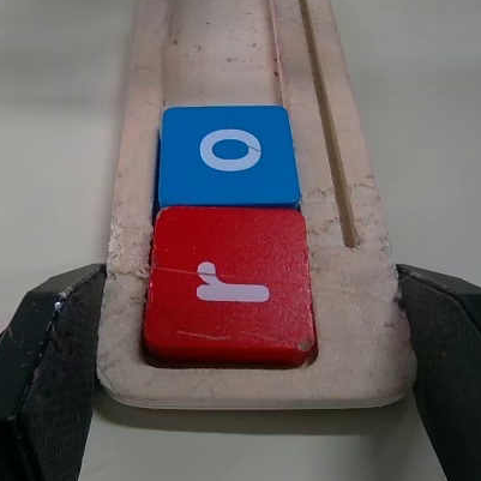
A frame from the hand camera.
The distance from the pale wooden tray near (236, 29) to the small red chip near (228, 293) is 4 inches.
